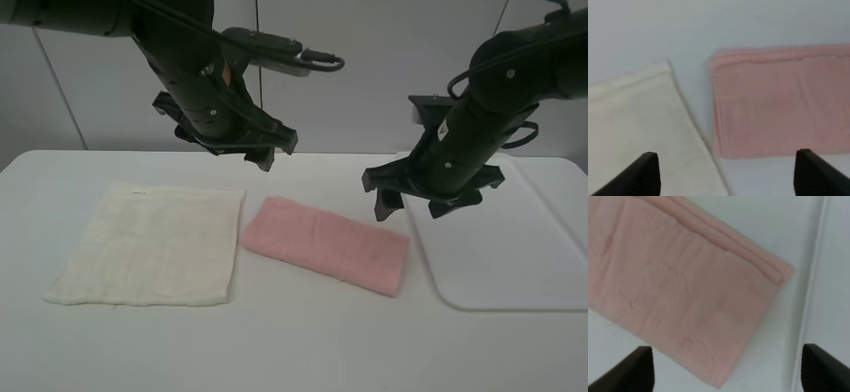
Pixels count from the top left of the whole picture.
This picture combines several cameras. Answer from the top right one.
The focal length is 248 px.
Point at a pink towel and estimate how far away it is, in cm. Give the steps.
Pixel: (780, 101)
Opposite edges: (779, 47), (784, 156)
Size in pixels = sqrt((784 - 779)**2 + (156 - 47)**2) = 109 px
Real size ~ 12.4 cm
Distance = focal length * real size / size in pixels = 248 * 12.4 / 109 = 28.2 cm
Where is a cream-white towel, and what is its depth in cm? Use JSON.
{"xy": [637, 123], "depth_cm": 28.7}
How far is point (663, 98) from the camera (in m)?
0.291
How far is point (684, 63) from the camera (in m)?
0.297
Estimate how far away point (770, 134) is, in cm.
28.0
